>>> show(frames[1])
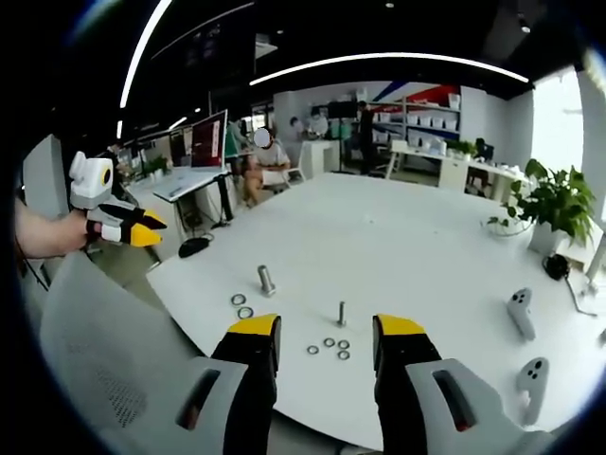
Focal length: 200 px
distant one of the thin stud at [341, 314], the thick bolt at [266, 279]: thick bolt
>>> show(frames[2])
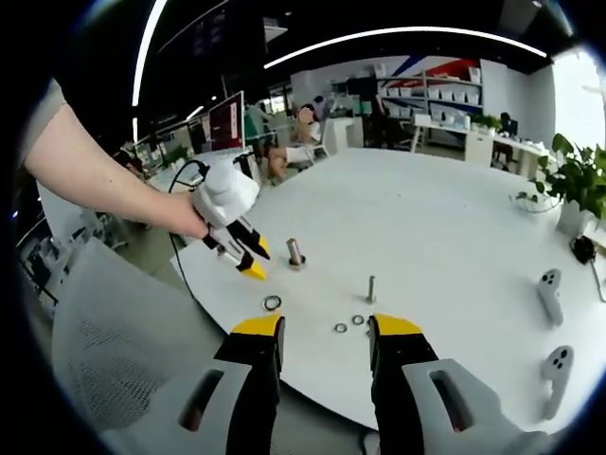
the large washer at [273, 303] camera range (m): 0.33
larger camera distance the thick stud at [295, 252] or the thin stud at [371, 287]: thick stud
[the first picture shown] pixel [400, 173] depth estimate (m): 4.12
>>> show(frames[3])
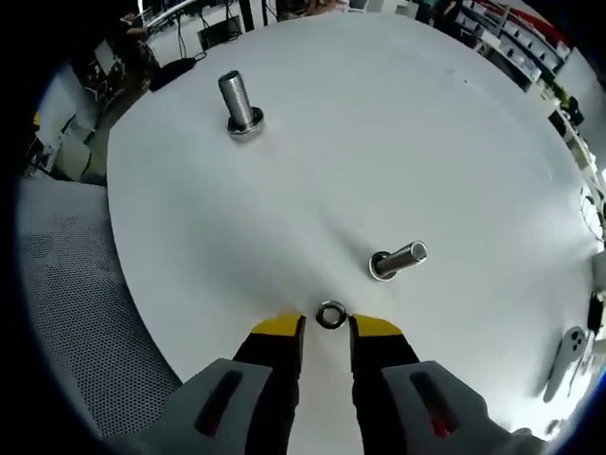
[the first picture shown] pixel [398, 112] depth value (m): 4.36
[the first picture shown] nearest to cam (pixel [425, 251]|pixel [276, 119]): pixel [425, 251]
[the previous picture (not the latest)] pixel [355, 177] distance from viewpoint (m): 0.76
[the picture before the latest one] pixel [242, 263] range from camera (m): 0.28
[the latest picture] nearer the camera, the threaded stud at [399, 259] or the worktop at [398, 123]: threaded stud
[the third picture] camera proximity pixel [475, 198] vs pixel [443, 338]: pixel [443, 338]
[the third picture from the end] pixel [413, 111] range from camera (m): 4.13
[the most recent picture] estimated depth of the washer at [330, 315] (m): 0.12
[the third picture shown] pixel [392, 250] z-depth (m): 0.13
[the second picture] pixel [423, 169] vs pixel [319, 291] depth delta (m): 0.44
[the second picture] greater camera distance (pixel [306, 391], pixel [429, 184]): pixel [429, 184]
